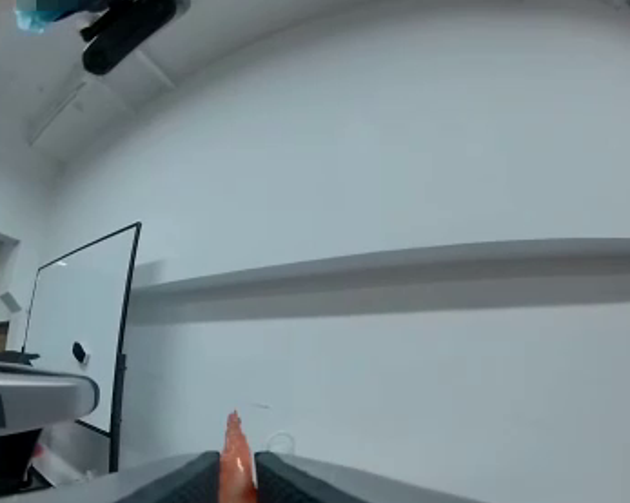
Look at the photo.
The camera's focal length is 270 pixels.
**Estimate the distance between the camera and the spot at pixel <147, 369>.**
106.8 cm

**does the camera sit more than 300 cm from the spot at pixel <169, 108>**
Nope

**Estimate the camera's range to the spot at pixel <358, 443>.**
74.2 cm

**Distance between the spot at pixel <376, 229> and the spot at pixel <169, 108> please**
163.7 cm

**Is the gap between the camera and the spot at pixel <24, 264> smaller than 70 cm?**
Nope

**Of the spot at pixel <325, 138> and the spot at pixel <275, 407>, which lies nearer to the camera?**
The spot at pixel <275, 407>

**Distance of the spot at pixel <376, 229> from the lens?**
86.7 cm

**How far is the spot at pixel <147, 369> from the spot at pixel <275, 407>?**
70.8 cm

